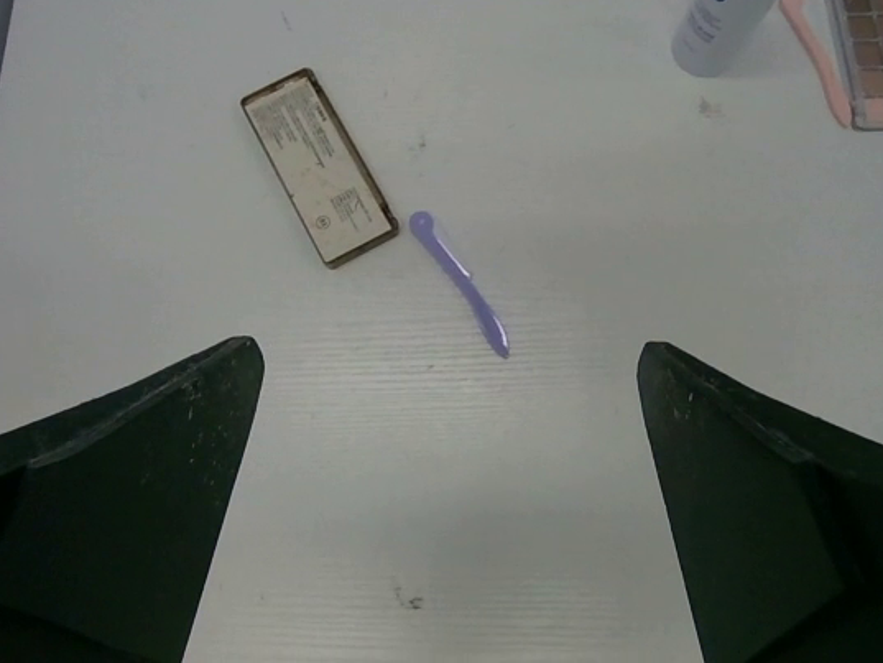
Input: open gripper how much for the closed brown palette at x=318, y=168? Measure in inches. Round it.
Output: For the closed brown palette at x=318, y=168, the width is 2 inches.
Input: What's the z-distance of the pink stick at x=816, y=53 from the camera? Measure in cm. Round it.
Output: From the viewpoint of this photo, the pink stick at x=816, y=53 is 43 centimeters away.
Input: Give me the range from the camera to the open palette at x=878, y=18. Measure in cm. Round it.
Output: In camera coordinates, the open palette at x=878, y=18 has a depth of 44 centimeters.
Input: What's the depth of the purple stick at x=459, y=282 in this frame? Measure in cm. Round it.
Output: The distance between the lens and the purple stick at x=459, y=282 is 40 centimeters.
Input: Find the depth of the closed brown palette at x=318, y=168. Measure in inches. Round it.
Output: Seen from the camera, the closed brown palette at x=318, y=168 lies at a depth of 16 inches.
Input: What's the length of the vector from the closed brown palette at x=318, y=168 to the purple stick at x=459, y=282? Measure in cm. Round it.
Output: As the crow flies, the closed brown palette at x=318, y=168 to the purple stick at x=459, y=282 is 11 centimeters.
